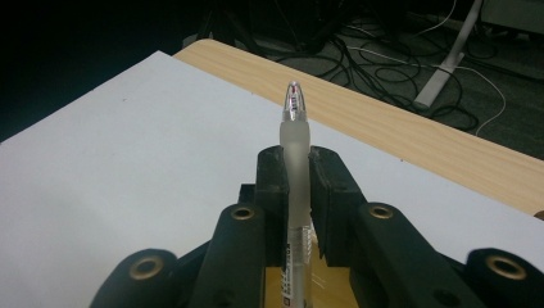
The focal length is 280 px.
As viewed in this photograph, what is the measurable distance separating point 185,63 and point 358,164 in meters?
0.299

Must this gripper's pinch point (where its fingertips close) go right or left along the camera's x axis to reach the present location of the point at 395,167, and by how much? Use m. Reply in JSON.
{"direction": "right", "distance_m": 0.116}

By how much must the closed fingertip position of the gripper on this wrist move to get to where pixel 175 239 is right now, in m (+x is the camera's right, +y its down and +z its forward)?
(-0.094, 0.069, 0.134)

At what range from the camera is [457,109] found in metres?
1.237

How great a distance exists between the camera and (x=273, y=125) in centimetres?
32.8

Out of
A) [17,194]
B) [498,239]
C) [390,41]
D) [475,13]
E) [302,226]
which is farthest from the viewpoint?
[390,41]

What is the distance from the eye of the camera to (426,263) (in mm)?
52

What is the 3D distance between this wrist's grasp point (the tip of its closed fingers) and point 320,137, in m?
0.205

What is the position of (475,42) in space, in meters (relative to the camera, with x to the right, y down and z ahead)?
(1.133, -0.615, 1.538)

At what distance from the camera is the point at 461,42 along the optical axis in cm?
127.6

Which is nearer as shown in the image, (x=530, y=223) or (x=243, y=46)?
(x=530, y=223)

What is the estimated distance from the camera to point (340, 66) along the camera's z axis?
1.485m

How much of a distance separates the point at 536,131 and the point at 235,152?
1394 millimetres

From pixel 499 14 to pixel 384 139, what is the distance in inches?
51.13

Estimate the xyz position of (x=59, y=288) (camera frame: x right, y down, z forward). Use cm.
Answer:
(-17.3, 11.0, 22.6)

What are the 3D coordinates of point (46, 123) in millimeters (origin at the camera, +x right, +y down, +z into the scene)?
(-290, -38, 357)

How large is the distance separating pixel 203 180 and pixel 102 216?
0.330 feet

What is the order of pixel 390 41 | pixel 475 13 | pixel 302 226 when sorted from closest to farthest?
pixel 302 226 < pixel 475 13 < pixel 390 41

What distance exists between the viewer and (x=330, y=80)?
1415 mm

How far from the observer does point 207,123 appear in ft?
1.106

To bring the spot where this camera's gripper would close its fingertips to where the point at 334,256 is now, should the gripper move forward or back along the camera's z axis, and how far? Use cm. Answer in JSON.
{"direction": "back", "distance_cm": 3.7}

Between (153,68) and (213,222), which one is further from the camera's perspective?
(153,68)

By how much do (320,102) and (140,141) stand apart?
22.6 cm

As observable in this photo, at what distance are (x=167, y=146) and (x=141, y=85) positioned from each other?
0.137m

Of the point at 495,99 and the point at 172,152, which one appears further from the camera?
the point at 495,99

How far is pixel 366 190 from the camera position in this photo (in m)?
0.264

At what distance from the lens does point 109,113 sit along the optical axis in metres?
0.362
